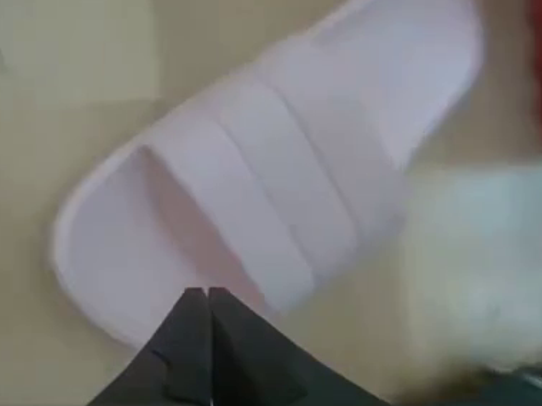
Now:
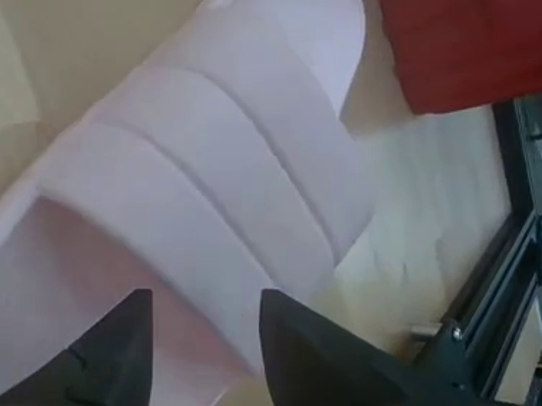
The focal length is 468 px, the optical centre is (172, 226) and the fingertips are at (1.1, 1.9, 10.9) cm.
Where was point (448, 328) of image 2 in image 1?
[522, 372]
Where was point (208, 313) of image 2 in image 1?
[241, 259]
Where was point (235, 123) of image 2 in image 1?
[286, 129]
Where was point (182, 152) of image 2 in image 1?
[243, 141]
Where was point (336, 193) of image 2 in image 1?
[370, 195]
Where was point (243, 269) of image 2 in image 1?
[275, 234]
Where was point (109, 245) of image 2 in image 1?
[186, 195]
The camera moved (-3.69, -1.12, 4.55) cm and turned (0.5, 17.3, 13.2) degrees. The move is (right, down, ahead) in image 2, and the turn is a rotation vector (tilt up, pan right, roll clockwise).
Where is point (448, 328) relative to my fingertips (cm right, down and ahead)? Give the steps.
Same point in image 1: (522, 372)
Lens distortion: small
Corrected for the turn = (522, 372) rotated by (-0.5, -17.3, -13.2) degrees = (358, 297)
Parallax in x = 358 − 448 = -90 px
Pixels from centre = 358 − 172 = 186 px
Depth = (focal length × move right − pixels from centre × move ahead) ÷ parallax = (468 × (-3.69) − 186 × 4.55) ÷ (-90) = (-1726.92 − 846.3) ÷ (-90) = -2573.22 ÷ (-90) = 28.6 cm
Right of the camera ≈ 17.0 cm
Down from the camera ≈ 6.3 cm
From the fingertips = (right, down, depth) − fingertips = (17.0, 6.3, 28.6) − (1.1, 1.9, 10.9) = (15.9, 4.4, 17.7) cm
Is that point where the fingertips would close? no
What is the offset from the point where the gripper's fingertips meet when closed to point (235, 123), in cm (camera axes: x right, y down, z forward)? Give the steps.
Same point in image 1: (286, 129)
Lens distortion: small
Corrected for the turn = (286, 129) rotated by (-0.5, -17.3, -13.2) degrees = (120, 128)
Parallax in x = 120 − 235 = -115 px
Pixels from centre = 120 − 172 = -52 px
Depth = (focal length × move right − pixels from centre × move ahead) ÷ parallax = (468 × (-3.69) − (-52) × 4.55) ÷ (-115) = (-1726.92 − (-236.6)) ÷ (-115) = -1490.32 ÷ (-115) = 13.0 cm
Right of the camera = (x − centre x) × depth ÷ focal length = (235 − 172) × 13.0 ÷ 468 = 1.8 cm
Down from the camera = (y − centre y) × depth ÷ focal length = (123 − 226) × 13.0 ÷ 468 = -2.9 cm
From the fingertips = (right, down, depth) − fingertips = (1.8, -2.9, 13.0) − (1.1, 1.9, 10.9) = (0.7, -4.8, 2.1) cm
Is that point where the fingertips would close? no
